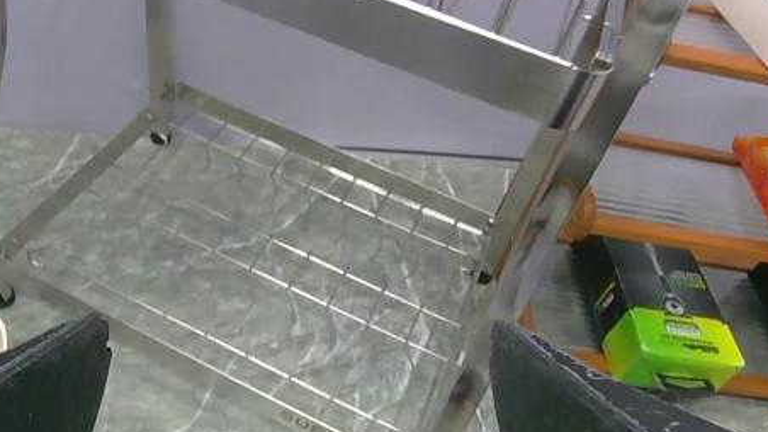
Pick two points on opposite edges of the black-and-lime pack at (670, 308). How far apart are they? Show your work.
Real span ≈ 11.1 cm
Edges: (598, 333), (711, 294)
Span in the image = √((711 - 598)² + (333 - 294)²) = 120 px
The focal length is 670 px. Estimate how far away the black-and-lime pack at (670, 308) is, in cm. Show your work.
Distance = focal length · real span / span in the image = 670 · 11.1 / 120 = 62.0 cm
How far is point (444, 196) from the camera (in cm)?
66.2
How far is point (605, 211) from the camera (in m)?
0.550
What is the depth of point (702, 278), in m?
0.640
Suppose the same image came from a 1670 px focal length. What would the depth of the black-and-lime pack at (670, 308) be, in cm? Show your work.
Distance = focal length · real span / span in the image = 1670 · 11.1 / 120 = 154.5 cm
